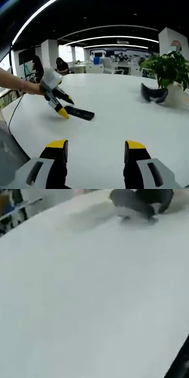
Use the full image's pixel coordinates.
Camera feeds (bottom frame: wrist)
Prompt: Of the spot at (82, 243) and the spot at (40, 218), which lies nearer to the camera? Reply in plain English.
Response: Going with the spot at (82, 243).

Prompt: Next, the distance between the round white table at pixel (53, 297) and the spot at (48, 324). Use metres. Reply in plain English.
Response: Looks like 0.049 meters.

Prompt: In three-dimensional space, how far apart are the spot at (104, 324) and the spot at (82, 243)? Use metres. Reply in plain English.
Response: 0.222 meters or so.

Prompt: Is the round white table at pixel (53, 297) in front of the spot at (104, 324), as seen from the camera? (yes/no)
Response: no

